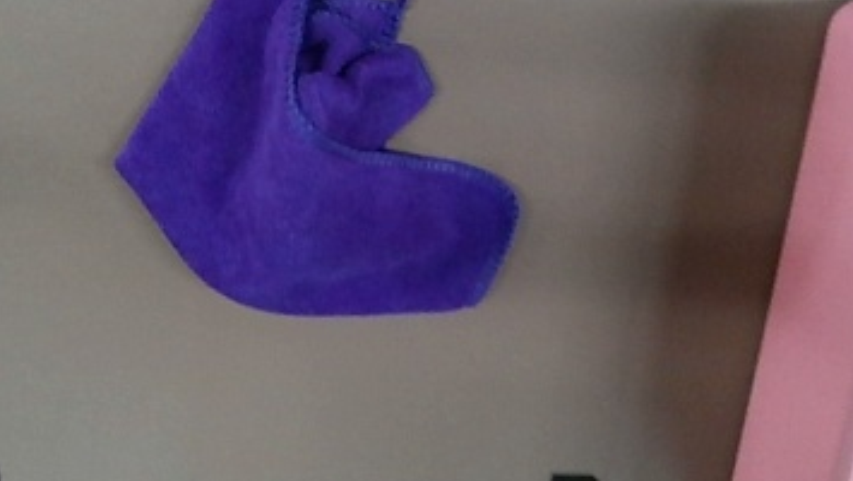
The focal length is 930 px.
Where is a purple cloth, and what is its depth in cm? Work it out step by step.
Pixel: (258, 164)
Endpoints: (134, 184), (430, 86)
Size in pixels = √((430 - 134)² + (184 - 86)²) = 312 px
True size ≈ 13.2 cm
Distance = focal length × true size / size in pixels = 930 × 13.2 / 312 = 39.3 cm
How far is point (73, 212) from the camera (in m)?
0.413
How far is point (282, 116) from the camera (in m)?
0.361
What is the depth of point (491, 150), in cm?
40.6
